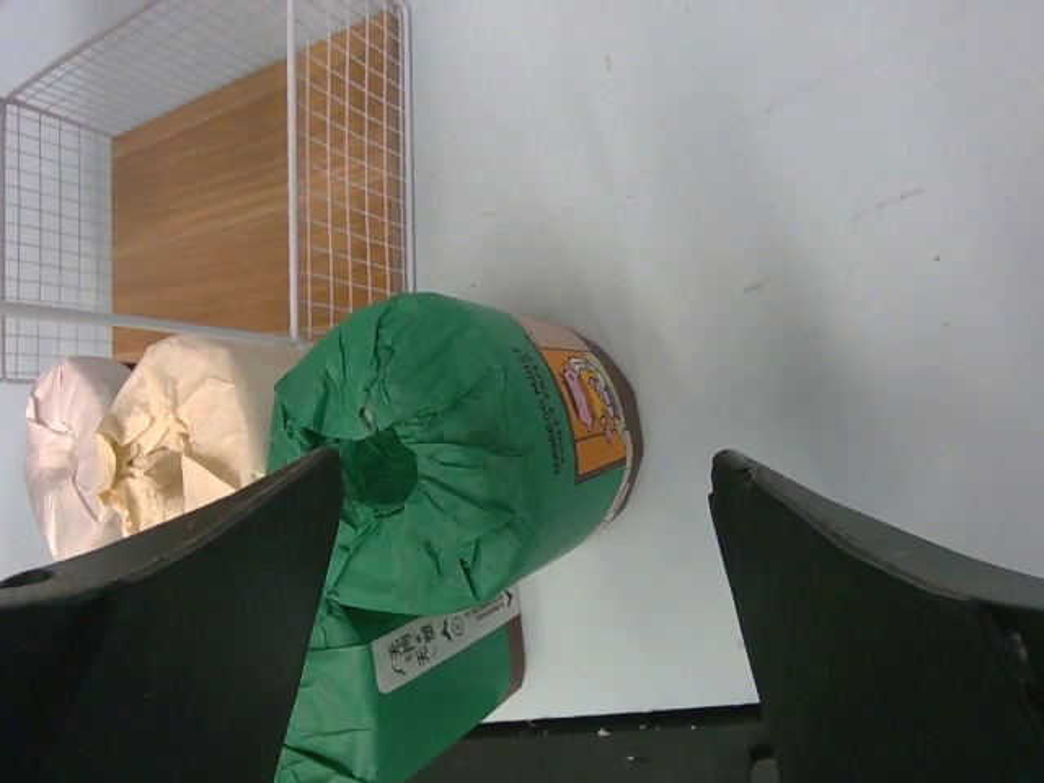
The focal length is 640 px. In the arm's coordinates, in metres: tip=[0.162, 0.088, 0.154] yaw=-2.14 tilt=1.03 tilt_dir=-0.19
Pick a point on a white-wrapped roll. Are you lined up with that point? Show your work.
White-wrapped roll: pixel (70, 398)
Where the gripper would land if lowered straight down: (704, 445)
Offset right in the image ≈ -0.293 m
Offset up in the image ≈ 0.022 m
Image right, in the arm's axes = (cos(yaw), sin(yaw)) = (cos(-2.14), sin(-2.14)) = (-0.539, -0.842)
Image up, in the arm's axes = (-sin(yaw), cos(yaw)) = (0.842, -0.539)
Move = offset right * image right + offset up * image up = -0.293 * (-0.539, -0.842) + 0.022 * (0.842, -0.539) = (0.176, 0.235) m
New position = tip + move = (0.162, 0.088) + (0.176, 0.235) = (0.338, 0.323) m
Length of the move = sqrt(0.176^2 + 0.235^2) = 0.294 m
Lined up (within 0.02 m)? 0.294 >= 0.02, so no
